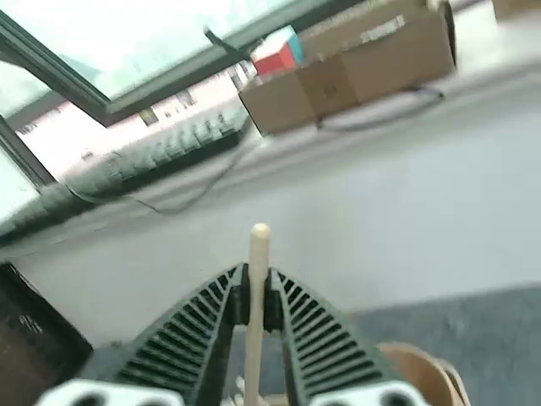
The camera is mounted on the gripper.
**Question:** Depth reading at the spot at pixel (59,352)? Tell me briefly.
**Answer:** It's 69.0 cm away.

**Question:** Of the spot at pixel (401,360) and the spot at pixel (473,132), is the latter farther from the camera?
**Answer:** yes

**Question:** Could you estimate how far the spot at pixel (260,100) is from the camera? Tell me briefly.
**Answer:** That's 34.8 cm.

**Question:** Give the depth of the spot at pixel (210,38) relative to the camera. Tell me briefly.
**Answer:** I'd say 64.0 cm.

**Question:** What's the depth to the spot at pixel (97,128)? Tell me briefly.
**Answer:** About 92.3 cm from the camera.

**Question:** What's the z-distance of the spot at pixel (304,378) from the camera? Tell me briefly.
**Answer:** It's roughly 8.3 cm from the lens.

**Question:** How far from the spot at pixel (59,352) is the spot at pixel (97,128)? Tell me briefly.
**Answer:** Looks like 50.7 cm.

